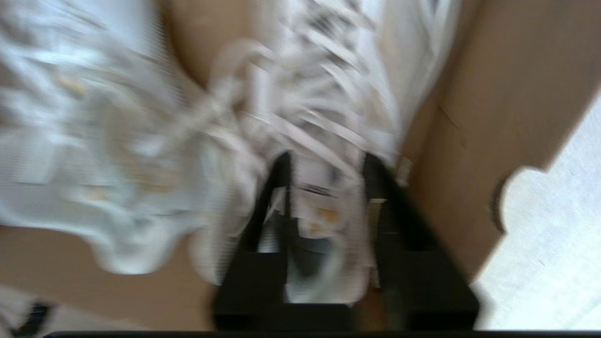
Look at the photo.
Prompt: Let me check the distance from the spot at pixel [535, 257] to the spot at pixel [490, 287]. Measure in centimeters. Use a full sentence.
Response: Taking depth into account, the spot at pixel [535, 257] and the spot at pixel [490, 287] are 5.0cm apart.

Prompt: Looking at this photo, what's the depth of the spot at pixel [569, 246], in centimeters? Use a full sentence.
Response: Relative to the camera, the spot at pixel [569, 246] sits at a depth of 24.6cm.

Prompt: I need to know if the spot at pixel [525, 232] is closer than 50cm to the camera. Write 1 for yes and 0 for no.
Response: 1

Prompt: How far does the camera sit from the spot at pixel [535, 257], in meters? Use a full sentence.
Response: The camera is separated from the spot at pixel [535, 257] by 0.259m.

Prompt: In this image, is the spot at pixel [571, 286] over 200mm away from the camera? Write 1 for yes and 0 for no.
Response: 1

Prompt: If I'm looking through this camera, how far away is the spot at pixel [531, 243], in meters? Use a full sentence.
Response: The estimated depth of the spot at pixel [531, 243] from the camera is 0.252m.

